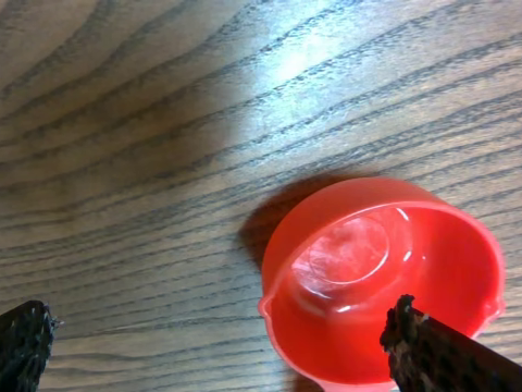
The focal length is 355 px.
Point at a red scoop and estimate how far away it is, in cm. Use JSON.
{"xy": [380, 277], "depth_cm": 12.4}
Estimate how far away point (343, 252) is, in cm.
12.2
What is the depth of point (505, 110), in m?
0.112
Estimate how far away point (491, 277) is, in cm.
9.4
